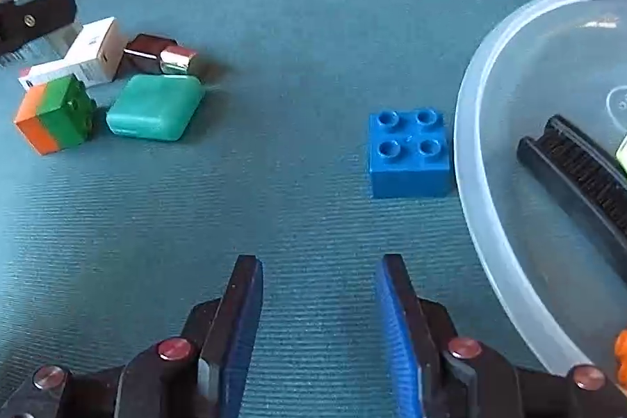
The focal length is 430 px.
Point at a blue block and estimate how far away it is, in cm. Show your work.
Pixel: (408, 145)
Endpoints: (409, 112), (410, 197)
Size in pixels = √((410 - 409)² + (197 - 112)²) = 85 px
True size ≈ 3.4 cm
Depth = focal length · true size / size in pixels = 430 · 3.4 / 85 = 17.2 cm
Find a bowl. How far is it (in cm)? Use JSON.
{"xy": [586, 54], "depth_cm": 18.5}
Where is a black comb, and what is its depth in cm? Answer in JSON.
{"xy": [582, 177], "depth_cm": 14.2}
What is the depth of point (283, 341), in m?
0.142
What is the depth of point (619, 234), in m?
0.125
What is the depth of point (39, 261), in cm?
17.7
